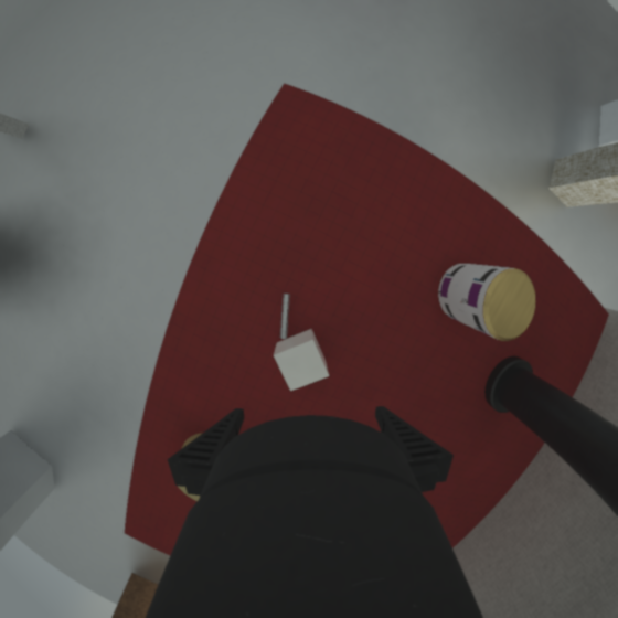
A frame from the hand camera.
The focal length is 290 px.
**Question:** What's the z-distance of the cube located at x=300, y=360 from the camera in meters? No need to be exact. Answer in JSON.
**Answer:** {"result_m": 0.31}

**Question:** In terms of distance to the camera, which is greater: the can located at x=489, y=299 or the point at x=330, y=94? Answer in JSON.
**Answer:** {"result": "point at x=330, y=94"}

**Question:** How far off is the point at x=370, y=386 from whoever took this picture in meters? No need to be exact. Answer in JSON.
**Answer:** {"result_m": 0.37}

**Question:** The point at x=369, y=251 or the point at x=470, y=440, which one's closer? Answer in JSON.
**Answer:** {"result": "point at x=369, y=251"}

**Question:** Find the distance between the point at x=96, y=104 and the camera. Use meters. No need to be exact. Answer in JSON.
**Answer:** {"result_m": 0.86}

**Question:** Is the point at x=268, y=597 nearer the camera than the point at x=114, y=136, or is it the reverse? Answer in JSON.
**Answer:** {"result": "point at x=268, y=597"}

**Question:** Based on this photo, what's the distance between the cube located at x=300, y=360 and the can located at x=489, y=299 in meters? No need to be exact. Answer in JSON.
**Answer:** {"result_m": 0.20}

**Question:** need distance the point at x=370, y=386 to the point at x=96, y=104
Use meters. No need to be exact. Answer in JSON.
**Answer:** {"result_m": 1.57}

